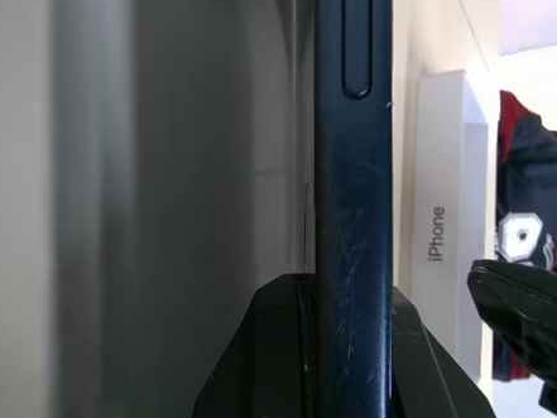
Question: Which is nearer to us in this shot, the spot at pixel <460, 87> or the spot at pixel <86, 221>?
Answer: The spot at pixel <86, 221>.

Question: Seen from the camera, which is farther off, the spot at pixel <15, 190> or the spot at pixel <253, 409>?
Answer: The spot at pixel <15, 190>.

Question: Quick one: the spot at pixel <102, 56> or the spot at pixel <346, 61>, which is farther out from the camera?
Answer: The spot at pixel <102, 56>.

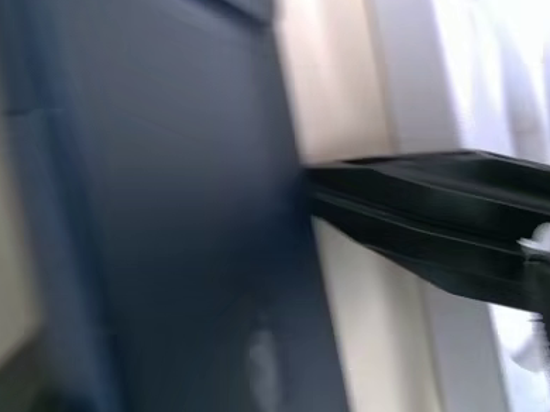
Question: Which is nearer to us in this shot, the spot at pixel <515, 260> or the spot at pixel <356, 291>?
Answer: The spot at pixel <515, 260>.

Question: Seen from the camera, which is farther off, the spot at pixel <346, 305> or the spot at pixel <422, 330>?
Answer: The spot at pixel <422, 330>.

